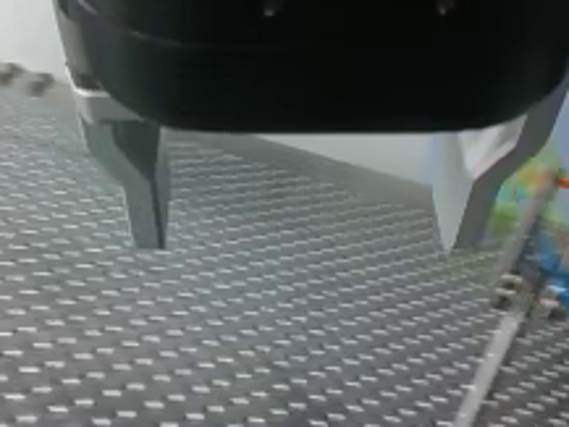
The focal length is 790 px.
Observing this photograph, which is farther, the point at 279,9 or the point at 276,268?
the point at 276,268

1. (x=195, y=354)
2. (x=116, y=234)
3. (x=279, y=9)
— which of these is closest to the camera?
(x=279, y=9)

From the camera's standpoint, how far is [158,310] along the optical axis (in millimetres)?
448

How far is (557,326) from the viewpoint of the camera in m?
0.579

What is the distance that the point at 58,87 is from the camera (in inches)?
28.02

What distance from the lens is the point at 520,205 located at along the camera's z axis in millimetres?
752

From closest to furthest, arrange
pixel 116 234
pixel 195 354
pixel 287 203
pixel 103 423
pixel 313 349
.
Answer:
pixel 103 423, pixel 195 354, pixel 313 349, pixel 116 234, pixel 287 203

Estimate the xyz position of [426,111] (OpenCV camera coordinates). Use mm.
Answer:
(17, -12, 94)

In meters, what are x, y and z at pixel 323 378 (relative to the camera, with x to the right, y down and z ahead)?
(0.021, 0.090, 0.438)

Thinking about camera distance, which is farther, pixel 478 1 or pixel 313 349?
pixel 313 349

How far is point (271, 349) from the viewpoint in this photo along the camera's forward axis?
1.465 feet

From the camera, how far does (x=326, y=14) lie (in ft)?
0.272

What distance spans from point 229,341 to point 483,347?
0.179 metres

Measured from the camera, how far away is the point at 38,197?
52.3cm

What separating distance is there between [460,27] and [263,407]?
13.28 inches

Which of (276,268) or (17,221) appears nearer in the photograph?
(17,221)

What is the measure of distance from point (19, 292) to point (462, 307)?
0.303 m

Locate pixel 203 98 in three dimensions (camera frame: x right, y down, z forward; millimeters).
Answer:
(-9, -13, 91)

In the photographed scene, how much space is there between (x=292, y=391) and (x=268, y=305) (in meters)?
0.081

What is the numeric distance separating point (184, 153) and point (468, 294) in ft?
0.848

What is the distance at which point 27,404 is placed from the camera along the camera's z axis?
35.3cm

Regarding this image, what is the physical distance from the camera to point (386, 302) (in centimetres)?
54.0

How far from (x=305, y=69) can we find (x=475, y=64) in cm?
1.9
